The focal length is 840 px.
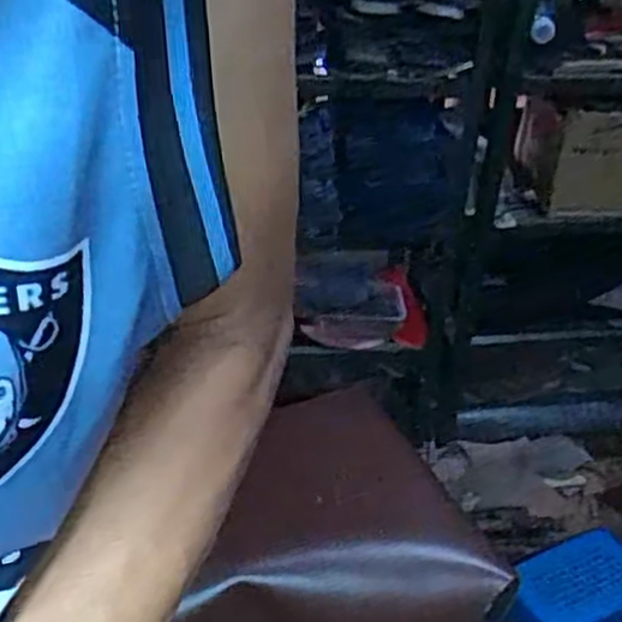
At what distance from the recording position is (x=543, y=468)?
5.671ft

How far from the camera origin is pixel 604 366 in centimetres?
161.3

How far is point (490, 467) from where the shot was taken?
1.580 m

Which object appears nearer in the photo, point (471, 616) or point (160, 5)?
point (160, 5)

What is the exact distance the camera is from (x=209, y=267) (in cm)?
25.1

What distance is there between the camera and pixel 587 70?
4.430ft

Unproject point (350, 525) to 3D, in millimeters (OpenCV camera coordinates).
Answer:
(50, 276, 1045)

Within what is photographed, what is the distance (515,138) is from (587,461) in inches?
25.99

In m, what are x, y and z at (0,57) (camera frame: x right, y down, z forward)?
(-0.066, -0.053, 0.189)

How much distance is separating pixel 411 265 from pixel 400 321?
0.426ft

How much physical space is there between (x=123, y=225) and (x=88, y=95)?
0.115 feet

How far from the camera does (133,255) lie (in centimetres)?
22.8

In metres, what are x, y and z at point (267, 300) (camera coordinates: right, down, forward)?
(-0.018, -0.003, 0.349)

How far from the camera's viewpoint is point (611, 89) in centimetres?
138.3

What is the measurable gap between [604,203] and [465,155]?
0.851ft

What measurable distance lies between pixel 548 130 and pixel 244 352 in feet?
3.936

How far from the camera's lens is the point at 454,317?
5.144 feet

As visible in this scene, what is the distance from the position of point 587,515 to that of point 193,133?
5.168 ft

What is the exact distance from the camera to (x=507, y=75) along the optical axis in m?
1.260
